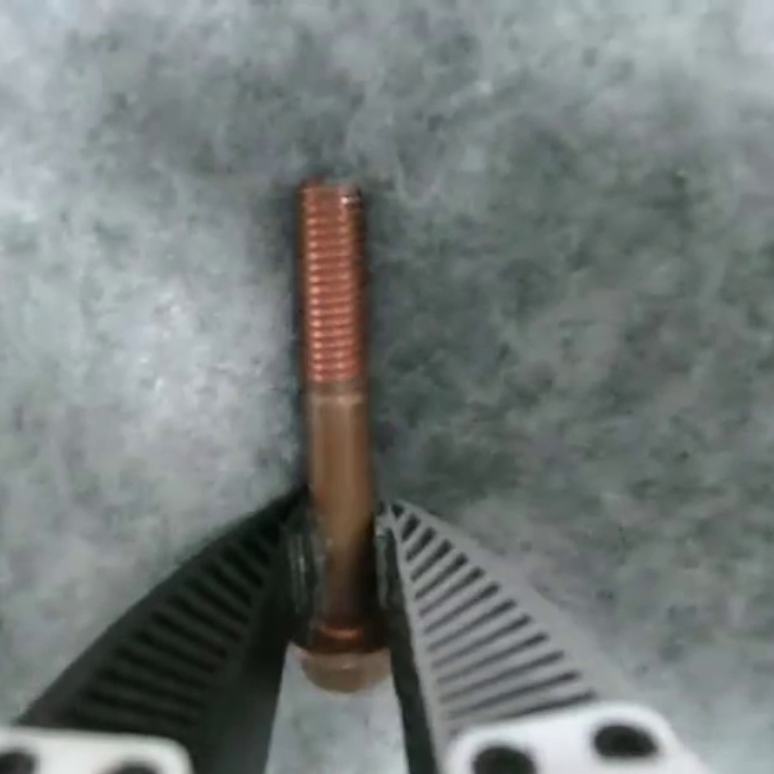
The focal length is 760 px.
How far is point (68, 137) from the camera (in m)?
0.098
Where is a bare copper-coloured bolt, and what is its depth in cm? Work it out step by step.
Location: (347, 660)
Endpoints: (341, 185), (346, 690)
Apparent size = sqrt((346 - 341)^2 + (690 - 185)^2) = 505 px
Physical size: about 7.5 cm
Depth = focal length * physical size / apparent size = 760 * 7.5 / 505 = 11.3 cm
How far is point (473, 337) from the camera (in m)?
0.101
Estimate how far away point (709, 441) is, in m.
0.103
